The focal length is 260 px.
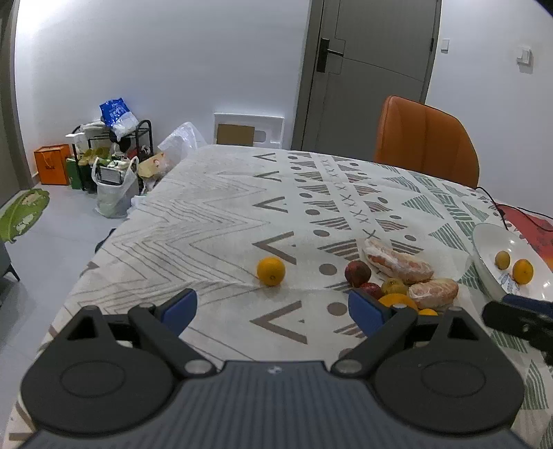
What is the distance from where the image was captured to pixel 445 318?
7.7 cm

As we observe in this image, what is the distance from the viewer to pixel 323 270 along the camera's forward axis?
0.802 ft

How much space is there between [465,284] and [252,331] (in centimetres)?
25.1

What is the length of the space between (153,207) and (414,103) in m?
0.850

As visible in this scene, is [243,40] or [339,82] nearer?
[243,40]

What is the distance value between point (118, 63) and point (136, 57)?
154 mm

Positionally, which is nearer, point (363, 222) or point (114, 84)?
point (363, 222)

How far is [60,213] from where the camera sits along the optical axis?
4.518 feet

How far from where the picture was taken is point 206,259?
0.774 ft

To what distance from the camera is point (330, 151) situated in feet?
5.550

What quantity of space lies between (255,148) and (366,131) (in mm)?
1387

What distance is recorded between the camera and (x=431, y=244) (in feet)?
0.962

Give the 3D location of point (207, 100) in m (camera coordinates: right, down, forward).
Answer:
(-0.432, -0.848, 1.489)

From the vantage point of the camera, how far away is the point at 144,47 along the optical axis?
1218mm

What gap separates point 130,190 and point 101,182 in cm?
21.8

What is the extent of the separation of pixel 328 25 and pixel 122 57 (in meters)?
1.378

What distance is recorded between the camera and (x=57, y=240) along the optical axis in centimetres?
118.0

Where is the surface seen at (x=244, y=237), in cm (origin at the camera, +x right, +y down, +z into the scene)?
(-3.1, 0.7, 26.4)

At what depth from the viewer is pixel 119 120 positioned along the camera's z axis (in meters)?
1.365

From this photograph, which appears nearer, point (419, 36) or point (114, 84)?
point (419, 36)

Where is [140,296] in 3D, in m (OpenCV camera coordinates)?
(-0.113, 0.055, 0.191)

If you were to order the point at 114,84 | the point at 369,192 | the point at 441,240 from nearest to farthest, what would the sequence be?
the point at 441,240 → the point at 369,192 → the point at 114,84

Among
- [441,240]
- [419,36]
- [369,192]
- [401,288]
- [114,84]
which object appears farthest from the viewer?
[114,84]
